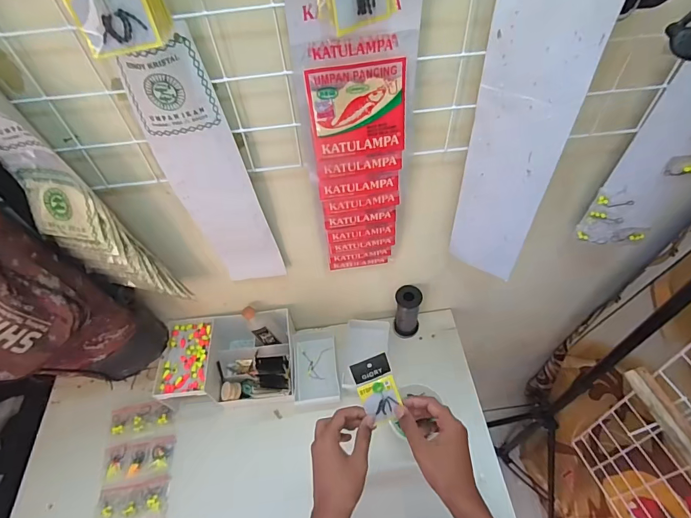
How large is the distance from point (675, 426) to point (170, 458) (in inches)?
30.96

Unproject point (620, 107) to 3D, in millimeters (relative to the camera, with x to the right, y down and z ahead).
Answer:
(318, -175, 458)

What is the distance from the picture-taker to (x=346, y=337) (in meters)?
0.79

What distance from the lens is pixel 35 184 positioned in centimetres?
45.0

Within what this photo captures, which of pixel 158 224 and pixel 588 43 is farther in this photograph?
pixel 158 224

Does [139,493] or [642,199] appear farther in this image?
[139,493]

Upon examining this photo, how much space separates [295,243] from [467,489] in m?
0.40

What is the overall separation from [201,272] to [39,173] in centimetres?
25.7

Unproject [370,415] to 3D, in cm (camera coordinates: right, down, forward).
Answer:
(3.2, 20.4, 51.7)

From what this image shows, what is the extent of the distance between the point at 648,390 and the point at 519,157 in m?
0.42

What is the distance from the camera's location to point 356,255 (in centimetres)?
62.8

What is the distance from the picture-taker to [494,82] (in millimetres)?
405

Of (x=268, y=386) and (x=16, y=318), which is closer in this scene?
(x=16, y=318)

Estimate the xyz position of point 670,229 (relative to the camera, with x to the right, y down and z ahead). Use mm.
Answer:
(597, -55, 728)

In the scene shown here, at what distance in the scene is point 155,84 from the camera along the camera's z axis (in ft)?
1.21

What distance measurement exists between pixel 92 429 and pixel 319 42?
785mm

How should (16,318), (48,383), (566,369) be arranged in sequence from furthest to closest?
(566,369) > (48,383) > (16,318)

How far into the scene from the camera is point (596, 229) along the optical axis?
1.992 ft

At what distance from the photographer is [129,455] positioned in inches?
27.37

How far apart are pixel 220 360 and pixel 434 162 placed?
0.55 m

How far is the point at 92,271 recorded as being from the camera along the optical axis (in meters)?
0.55

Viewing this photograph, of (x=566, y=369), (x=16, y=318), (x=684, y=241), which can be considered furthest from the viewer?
(x=566, y=369)

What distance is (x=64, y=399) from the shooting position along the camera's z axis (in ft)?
2.54
